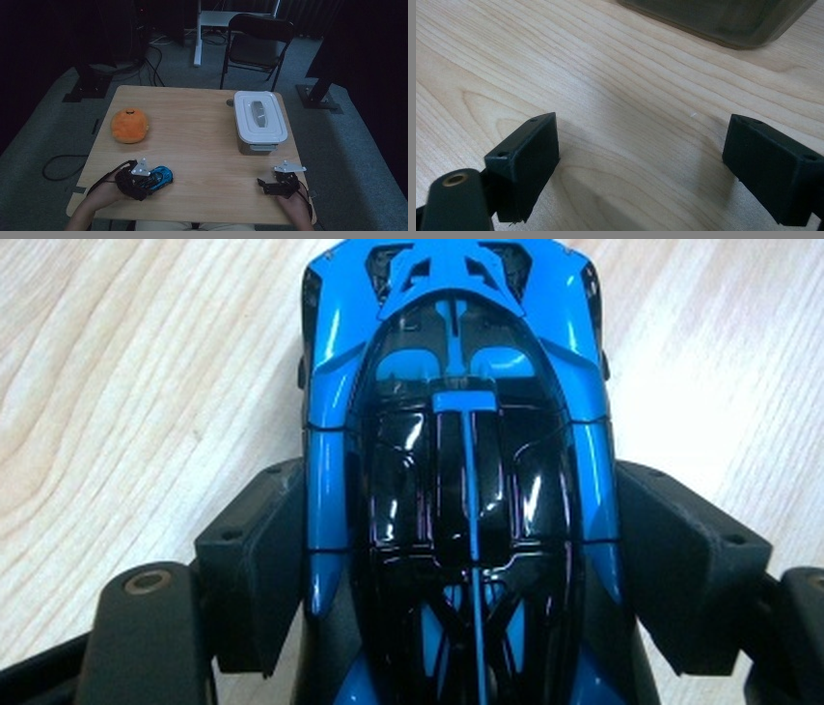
sensor-to-blue toy car at column 459, row 496 distance: 0.079 m
the spot at pixel column 23, row 591 depth: 0.130 m
viewer distance to the spot at pixel column 264, row 249: 0.151 m
the spot at pixel column 165, row 369 camera depth: 0.143 m
the spot at pixel column 572, row 633 depth (from camera): 0.076 m
the spot at pixel column 567, row 433 depth (from camera): 0.085 m
